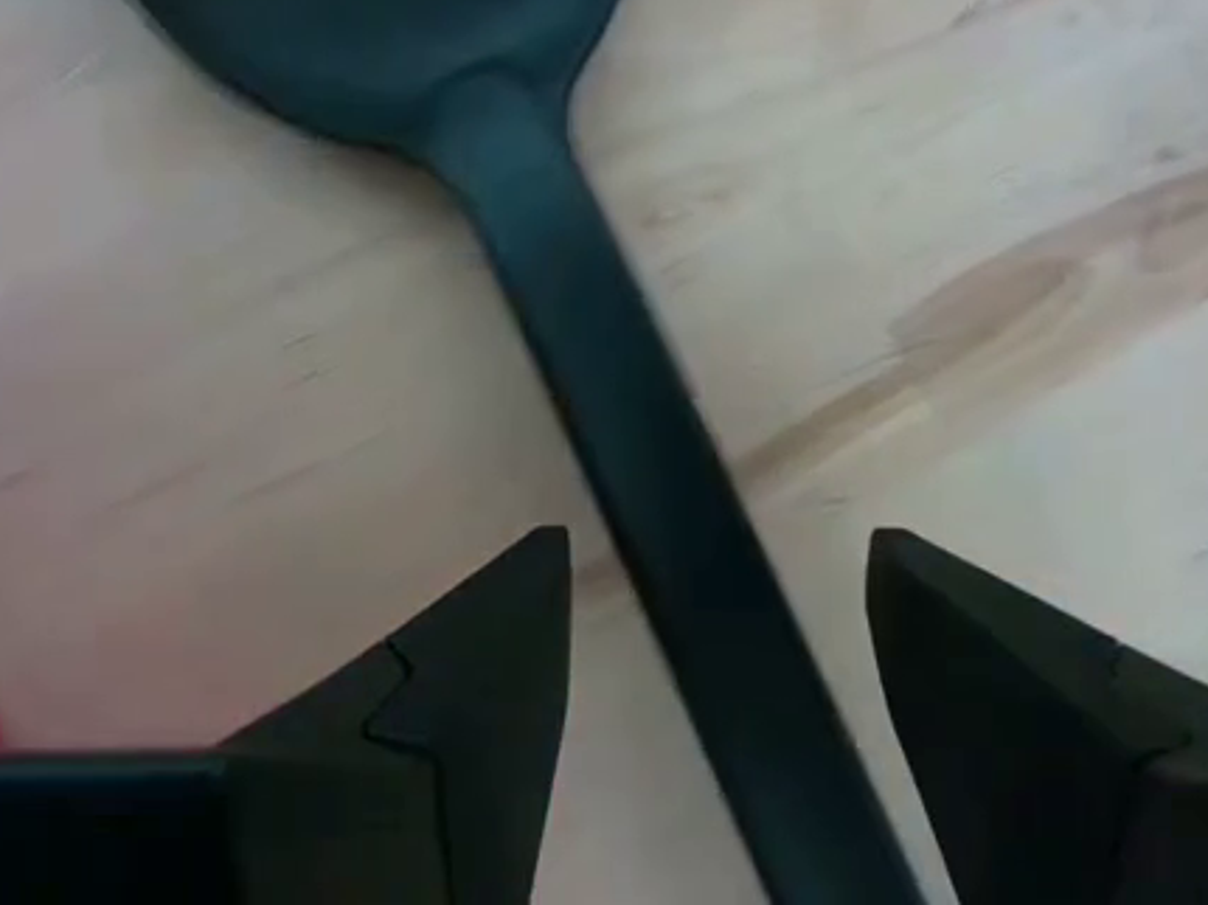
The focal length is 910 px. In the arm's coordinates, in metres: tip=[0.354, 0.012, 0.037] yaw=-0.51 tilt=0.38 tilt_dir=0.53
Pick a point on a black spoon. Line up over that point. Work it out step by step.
Black spoon: pixel (391, 9)
Spot straight below the gripper: (695, 545)
Error right in the picture: about -0.040 m
Error up in the picture: about 0.073 m
Picture right, in the arm's axes = (cos(yaw), sin(yaw)) = (cos(-0.51), sin(-0.51)) = (0.873, -0.488)
Picture up, in the arm's axes = (-sin(yaw), cos(yaw)) = (0.488, 0.873)
Move = error right * picture right + error up * picture up = -0.040 * (0.873, -0.488) + 0.073 * (0.488, 0.873) = (0.001, 0.083) m
New position = tip + move = (0.354, 0.012) + (0.001, 0.083) = (0.355, 0.095) m
Distance to move = sqrt(0.001^2 + 0.083^2) = 0.083 m
Lined up to begin with (within 0.02 m)? 0.083 >= 0.02, so no
